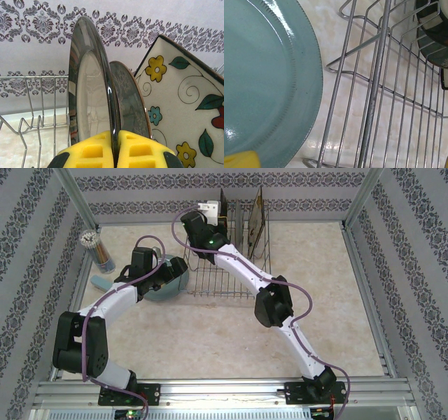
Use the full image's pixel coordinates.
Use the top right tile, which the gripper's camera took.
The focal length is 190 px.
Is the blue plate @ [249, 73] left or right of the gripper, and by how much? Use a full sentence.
Measured sideways from the fingers, the position of the blue plate @ [249, 73] is 9 cm left.
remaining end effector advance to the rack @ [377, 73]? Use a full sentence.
Counting only the direction the gripper points, the rack @ [377, 73] is ahead of the jaw tips by 5 cm.
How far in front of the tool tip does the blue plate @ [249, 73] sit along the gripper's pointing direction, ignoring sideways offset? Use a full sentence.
Along where the gripper points, the separation between its tips and the blue plate @ [249, 73] is 9 cm.
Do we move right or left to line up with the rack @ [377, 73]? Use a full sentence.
In the photo, the rack @ [377, 73] is found to the right of the gripper.
